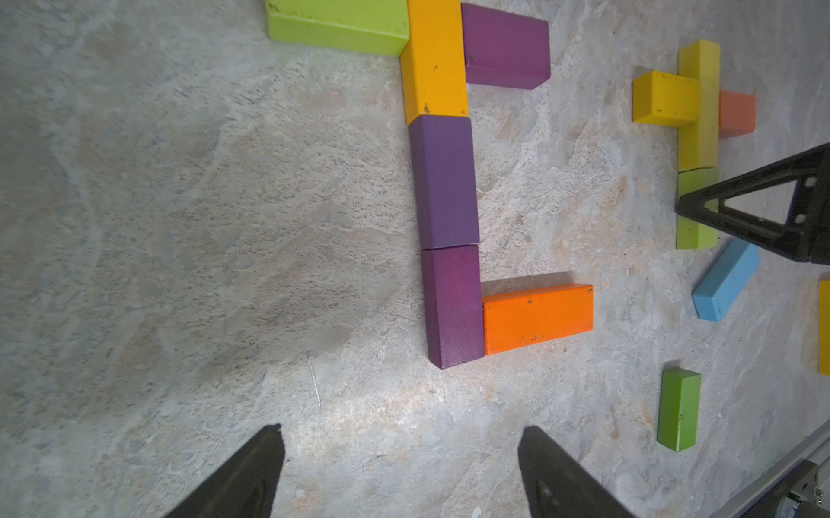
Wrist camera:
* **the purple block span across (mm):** 31
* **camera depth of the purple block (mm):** 141
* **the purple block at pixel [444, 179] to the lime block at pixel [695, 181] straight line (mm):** 231
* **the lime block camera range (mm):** 230
